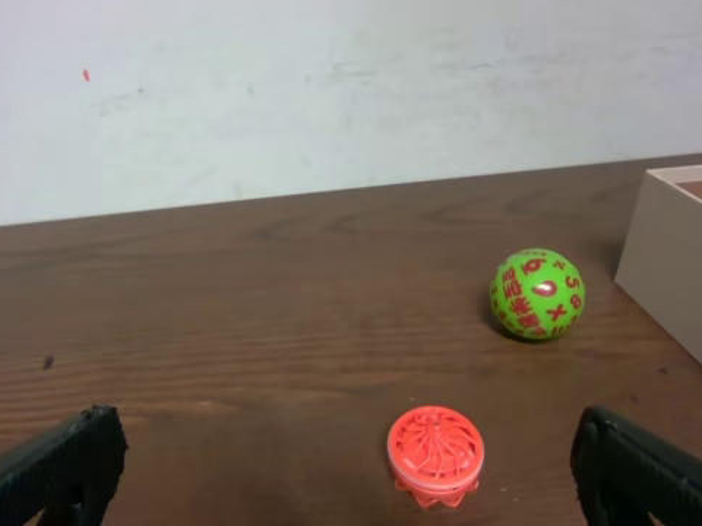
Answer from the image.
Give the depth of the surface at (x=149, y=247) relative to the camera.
513 millimeters
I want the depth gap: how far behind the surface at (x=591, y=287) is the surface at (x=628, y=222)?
93 millimeters
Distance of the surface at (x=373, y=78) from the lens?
538 millimeters
